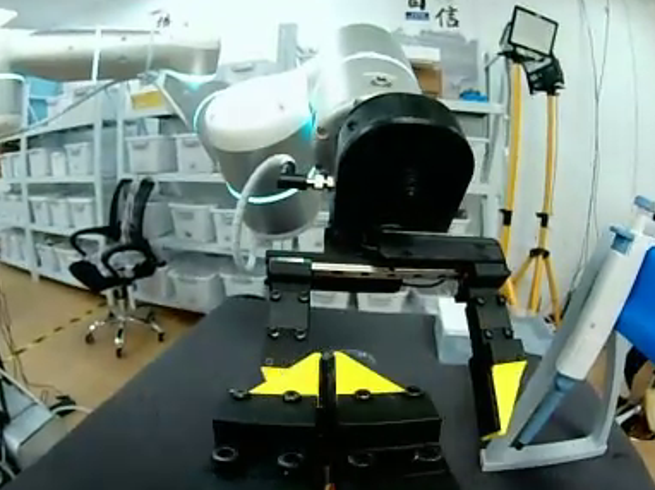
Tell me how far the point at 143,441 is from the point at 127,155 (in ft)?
7.510

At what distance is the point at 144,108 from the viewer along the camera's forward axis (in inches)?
78.78

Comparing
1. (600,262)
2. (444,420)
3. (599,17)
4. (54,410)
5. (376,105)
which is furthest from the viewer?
(599,17)

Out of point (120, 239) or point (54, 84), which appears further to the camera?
point (54, 84)

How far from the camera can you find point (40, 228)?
7.944 feet

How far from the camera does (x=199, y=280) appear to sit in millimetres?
2095

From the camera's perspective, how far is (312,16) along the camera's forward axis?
2.126m

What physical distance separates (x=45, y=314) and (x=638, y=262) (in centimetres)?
300.4

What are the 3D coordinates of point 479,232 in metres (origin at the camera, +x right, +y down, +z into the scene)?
(0.973, -0.075, 2.184)

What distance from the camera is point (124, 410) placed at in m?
0.385

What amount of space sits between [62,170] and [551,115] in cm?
341.5

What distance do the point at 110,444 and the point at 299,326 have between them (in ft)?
1.142

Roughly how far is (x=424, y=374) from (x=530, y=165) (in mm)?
2048

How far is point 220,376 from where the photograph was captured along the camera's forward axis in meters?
0.497

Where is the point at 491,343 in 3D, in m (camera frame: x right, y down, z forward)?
(0.080, 0.050, 0.162)

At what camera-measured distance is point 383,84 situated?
0.240 meters

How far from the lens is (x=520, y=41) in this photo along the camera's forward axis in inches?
51.61

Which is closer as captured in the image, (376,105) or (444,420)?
(376,105)

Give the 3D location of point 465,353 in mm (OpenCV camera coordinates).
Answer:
(217, 174, 527)

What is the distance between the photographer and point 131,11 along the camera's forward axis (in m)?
2.360

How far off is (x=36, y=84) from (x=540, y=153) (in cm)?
420.6

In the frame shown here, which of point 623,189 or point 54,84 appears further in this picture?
point 54,84

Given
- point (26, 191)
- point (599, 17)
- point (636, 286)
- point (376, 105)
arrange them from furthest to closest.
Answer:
1. point (26, 191)
2. point (599, 17)
3. point (636, 286)
4. point (376, 105)
